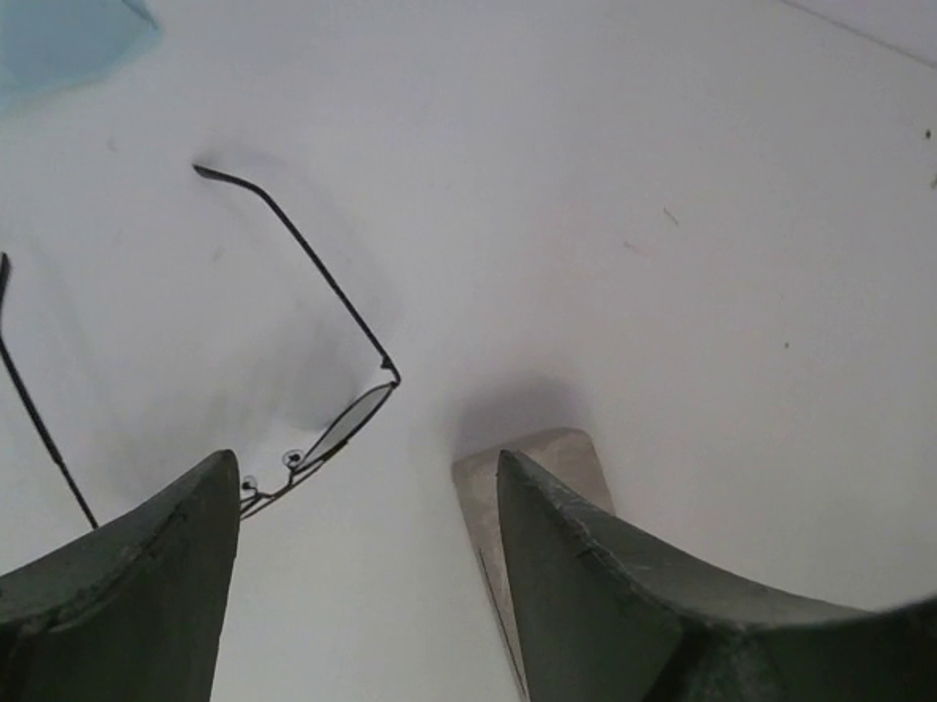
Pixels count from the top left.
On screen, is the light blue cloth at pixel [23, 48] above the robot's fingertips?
yes

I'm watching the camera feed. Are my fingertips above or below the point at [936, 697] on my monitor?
above

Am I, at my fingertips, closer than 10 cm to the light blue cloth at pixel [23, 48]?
no

